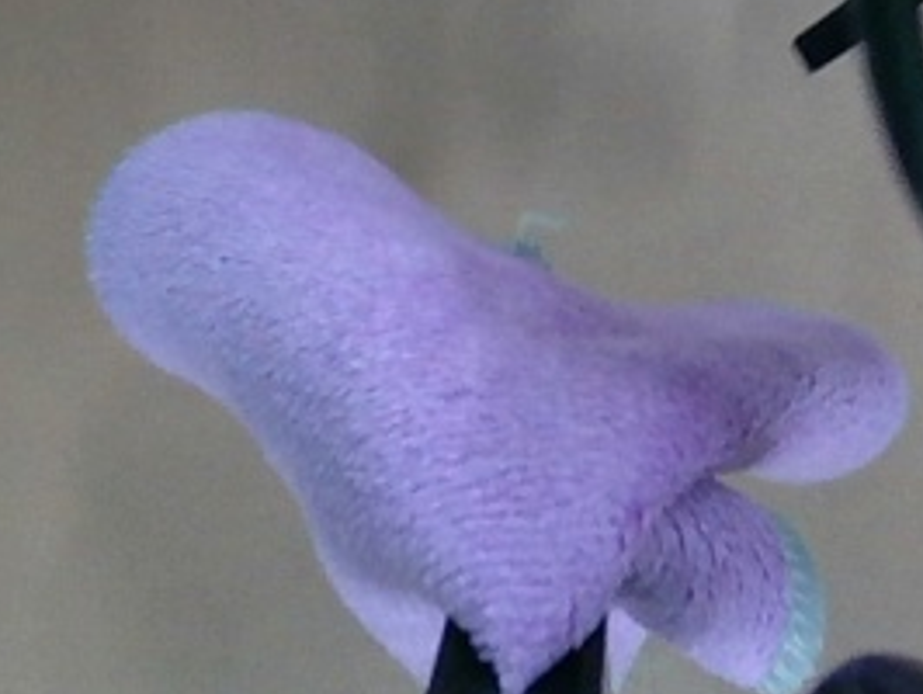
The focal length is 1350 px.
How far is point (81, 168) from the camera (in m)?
0.436
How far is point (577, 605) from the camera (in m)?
0.141
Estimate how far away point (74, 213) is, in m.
0.435
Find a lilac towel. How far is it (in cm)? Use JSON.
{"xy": [508, 442], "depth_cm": 14.7}
